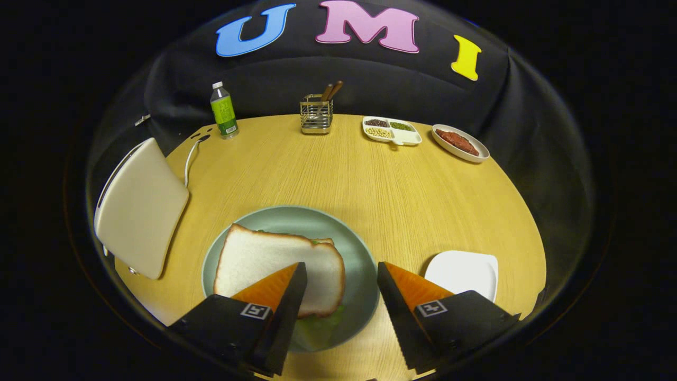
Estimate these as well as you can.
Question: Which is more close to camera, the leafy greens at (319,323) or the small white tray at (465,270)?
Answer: leafy greens

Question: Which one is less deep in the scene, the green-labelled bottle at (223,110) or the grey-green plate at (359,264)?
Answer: grey-green plate

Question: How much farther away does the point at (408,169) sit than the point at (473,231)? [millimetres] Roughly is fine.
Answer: 104

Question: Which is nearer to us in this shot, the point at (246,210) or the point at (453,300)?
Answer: point at (453,300)

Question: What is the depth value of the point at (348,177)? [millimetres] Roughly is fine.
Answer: 313

